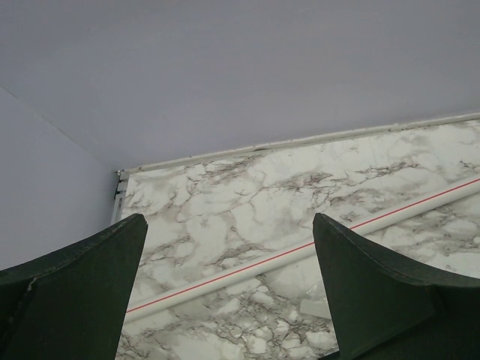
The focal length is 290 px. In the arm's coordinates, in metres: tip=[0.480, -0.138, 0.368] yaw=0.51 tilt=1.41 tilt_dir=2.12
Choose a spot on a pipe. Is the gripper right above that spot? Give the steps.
Pipe: pixel (457, 190)
Going straight down, the gripper lands at: (294, 309)
Error right in the image ≈ 0.264 m
Error up in the image ≈ 0.155 m
Image right, in the arm's axes = (cos(yaw), sin(yaw)) = (cos(0.51), sin(0.51)) = (0.873, 0.488)
Image up, in the arm's axes = (-sin(yaw), cos(yaw)) = (-0.488, 0.873)
Move = error right × image right + error up × image up = 0.264 × (0.873, 0.488) + 0.155 × (-0.488, 0.873) = (0.155, 0.264) m
Target = tip + move = (0.480, -0.138) + (0.155, 0.264) = (0.635, 0.126) m
Distance to move = √(0.155² + 0.264²) = 0.306 m
Lined up (within 0.02 m)? 0.306 ≥ 0.02, so no
